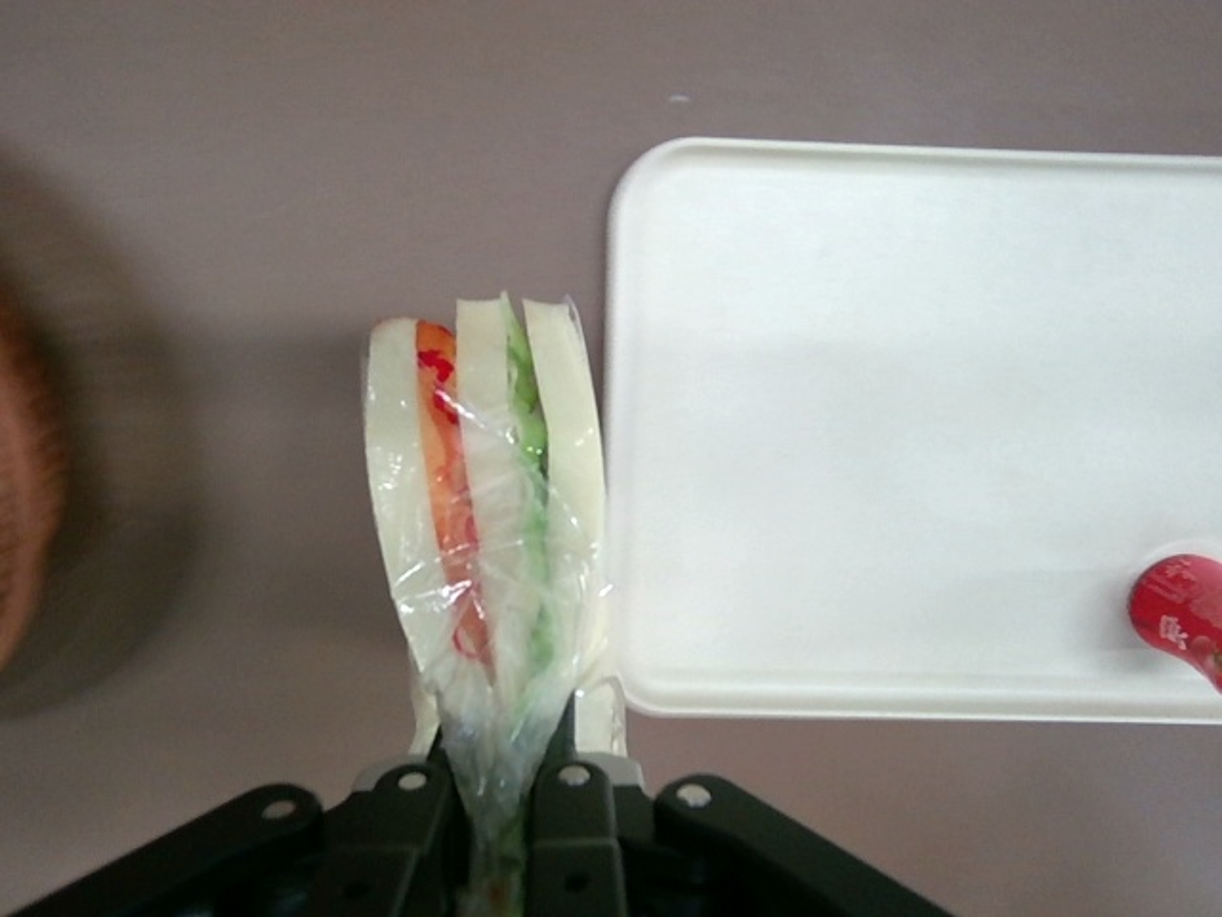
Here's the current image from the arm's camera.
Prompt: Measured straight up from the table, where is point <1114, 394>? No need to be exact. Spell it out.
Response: Zero centimetres

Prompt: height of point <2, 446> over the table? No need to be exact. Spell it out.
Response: Six centimetres

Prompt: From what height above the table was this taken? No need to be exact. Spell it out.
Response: Thirty-four centimetres

